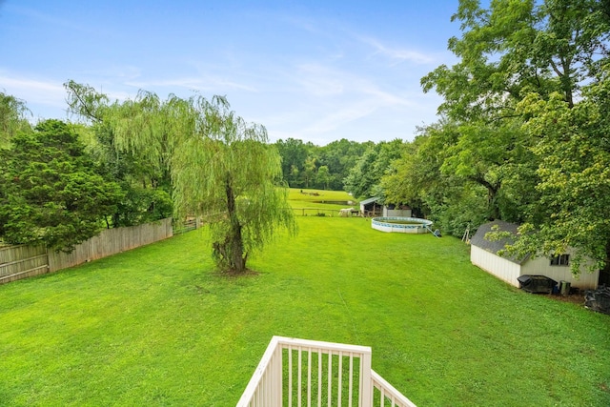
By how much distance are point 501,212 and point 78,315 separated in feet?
53.0

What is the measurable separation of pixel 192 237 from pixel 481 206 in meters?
16.5

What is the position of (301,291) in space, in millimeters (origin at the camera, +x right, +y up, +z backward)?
(-102, -2677, -8922)

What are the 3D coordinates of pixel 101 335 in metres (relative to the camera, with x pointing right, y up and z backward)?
(-4.23, -2.76, -6.08)

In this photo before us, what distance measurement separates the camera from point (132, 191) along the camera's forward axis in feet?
41.8

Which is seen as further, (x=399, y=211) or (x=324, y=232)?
(x=399, y=211)

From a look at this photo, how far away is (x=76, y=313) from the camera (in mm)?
7051

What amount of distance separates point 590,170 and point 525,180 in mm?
3629

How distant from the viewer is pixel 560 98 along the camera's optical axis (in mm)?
7012

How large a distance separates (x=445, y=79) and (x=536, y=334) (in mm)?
8530

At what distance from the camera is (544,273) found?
32.0 ft

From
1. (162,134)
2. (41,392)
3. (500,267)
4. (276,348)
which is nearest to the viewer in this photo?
(276,348)

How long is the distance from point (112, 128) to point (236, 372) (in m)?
11.5

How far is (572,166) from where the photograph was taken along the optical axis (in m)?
6.11

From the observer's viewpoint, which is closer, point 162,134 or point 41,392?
point 41,392

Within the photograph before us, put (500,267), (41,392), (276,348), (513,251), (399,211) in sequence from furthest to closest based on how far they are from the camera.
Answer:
(399,211)
(500,267)
(513,251)
(41,392)
(276,348)

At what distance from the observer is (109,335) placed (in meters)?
6.12

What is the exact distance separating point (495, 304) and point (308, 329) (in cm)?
571

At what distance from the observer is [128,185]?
12.6 m

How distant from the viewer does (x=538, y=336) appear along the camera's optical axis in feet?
21.6

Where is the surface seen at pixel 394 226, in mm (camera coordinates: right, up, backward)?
(6141, -1576, -20141)

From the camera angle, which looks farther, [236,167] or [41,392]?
[236,167]

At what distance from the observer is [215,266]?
1107 centimetres
